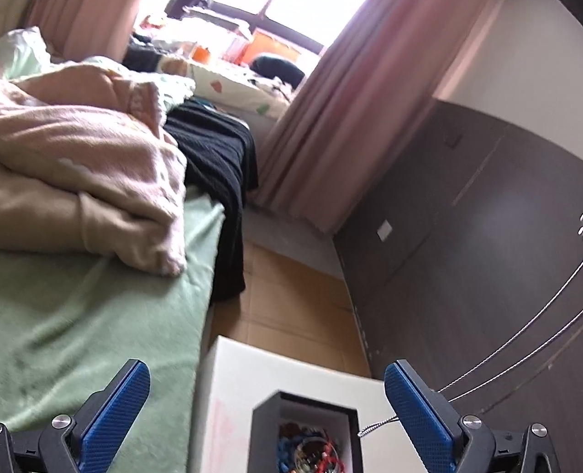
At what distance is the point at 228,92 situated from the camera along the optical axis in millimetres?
1368

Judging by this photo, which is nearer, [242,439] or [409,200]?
[242,439]

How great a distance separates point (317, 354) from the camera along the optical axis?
3.192 feet

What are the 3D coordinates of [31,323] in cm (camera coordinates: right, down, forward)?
(-25.6, 7.5, 17.8)

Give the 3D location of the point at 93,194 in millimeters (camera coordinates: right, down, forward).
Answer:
(-240, -62, 282)

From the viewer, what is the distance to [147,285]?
0.314 metres

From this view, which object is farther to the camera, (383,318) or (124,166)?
(383,318)

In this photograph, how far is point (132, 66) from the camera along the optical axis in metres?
1.151

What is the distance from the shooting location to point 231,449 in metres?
0.206

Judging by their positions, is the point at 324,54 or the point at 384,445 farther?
the point at 324,54

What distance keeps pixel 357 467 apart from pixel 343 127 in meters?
1.473

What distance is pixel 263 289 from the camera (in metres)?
1.118

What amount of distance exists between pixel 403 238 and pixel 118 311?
120.4 centimetres

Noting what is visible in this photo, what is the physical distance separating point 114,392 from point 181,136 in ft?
2.036

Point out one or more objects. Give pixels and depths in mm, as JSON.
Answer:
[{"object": "black box", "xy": [302, 457], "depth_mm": 211}, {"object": "white table", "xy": [236, 387], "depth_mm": 268}]

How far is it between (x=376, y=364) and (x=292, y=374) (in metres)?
0.855

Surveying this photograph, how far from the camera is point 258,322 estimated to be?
3.140 ft

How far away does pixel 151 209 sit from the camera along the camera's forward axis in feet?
1.097
